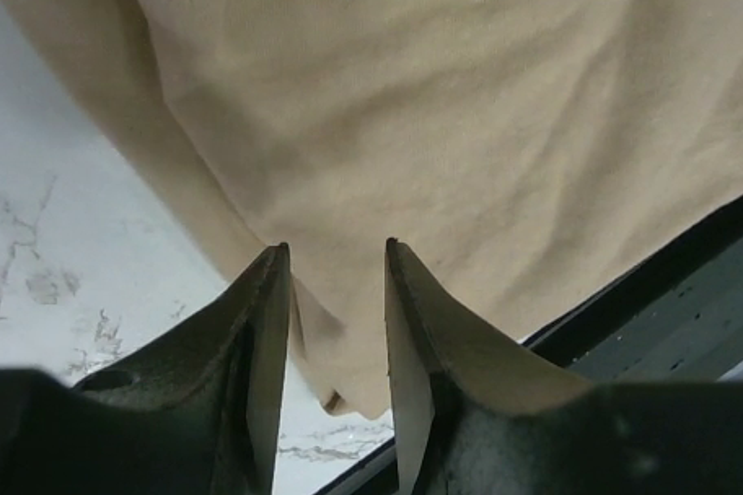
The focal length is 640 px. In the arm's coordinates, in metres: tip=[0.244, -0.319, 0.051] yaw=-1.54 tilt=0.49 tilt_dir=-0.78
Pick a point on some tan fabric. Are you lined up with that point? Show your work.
Tan fabric: pixel (504, 26)
Going straight down, the gripper lands at: (299, 199)
Error right in the image ≈ 0.055 m
Error up in the image ≈ 0.041 m
Image right, in the arm's axes = (cos(yaw), sin(yaw)) = (cos(-1.54), sin(-1.54)) = (0.031, -1.000)
Image up, in the arm's axes = (-sin(yaw), cos(yaw)) = (1.000, 0.031)
Move = error right * image right + error up * image up = 0.055 * (0.031, -1.000) + 0.041 * (1.000, 0.031) = (0.043, -0.054) m
New position = tip + move = (0.244, -0.319) + (0.043, -0.054) = (0.287, -0.373) m
Length of the move = sqrt(0.043^2 + (-0.054)^2) = 0.069 m
Lined up (within 0.02 m)? 0.069 >= 0.02, so no
